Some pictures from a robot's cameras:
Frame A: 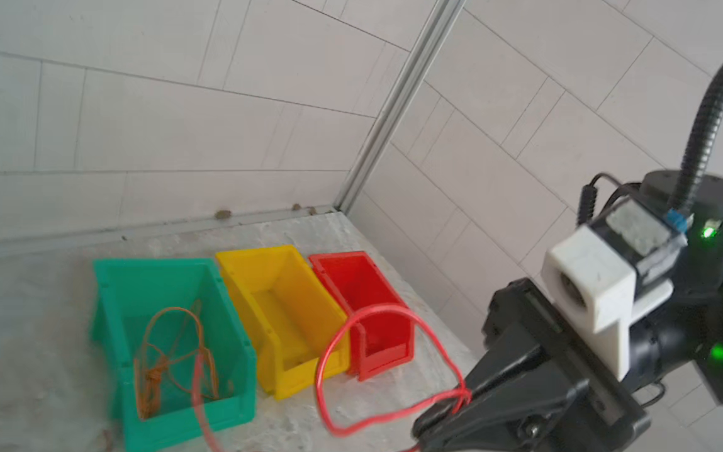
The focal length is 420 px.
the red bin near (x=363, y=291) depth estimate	0.676 meters.
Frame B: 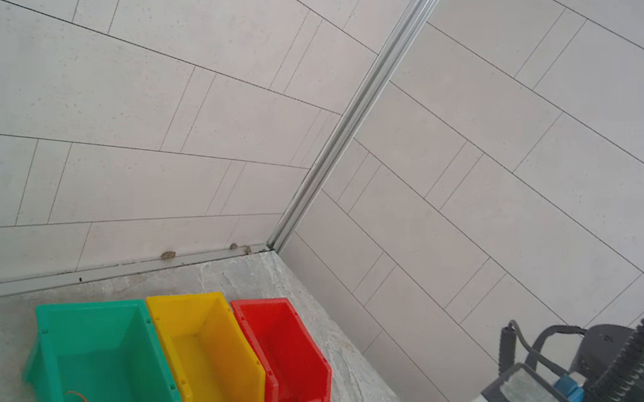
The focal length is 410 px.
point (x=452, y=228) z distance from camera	0.760 meters.
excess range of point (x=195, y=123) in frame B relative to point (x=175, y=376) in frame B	0.142 meters.
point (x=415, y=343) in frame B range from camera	0.802 meters.
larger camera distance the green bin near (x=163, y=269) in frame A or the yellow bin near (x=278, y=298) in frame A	The yellow bin.
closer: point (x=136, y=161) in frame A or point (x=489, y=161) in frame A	Point (x=136, y=161) in frame A.
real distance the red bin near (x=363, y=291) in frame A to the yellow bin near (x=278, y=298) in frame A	0.135 meters.
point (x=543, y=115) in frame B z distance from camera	0.681 meters.
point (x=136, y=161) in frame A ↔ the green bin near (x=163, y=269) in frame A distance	0.170 meters.
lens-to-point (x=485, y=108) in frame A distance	0.746 meters.
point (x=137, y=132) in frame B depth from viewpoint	0.535 meters.
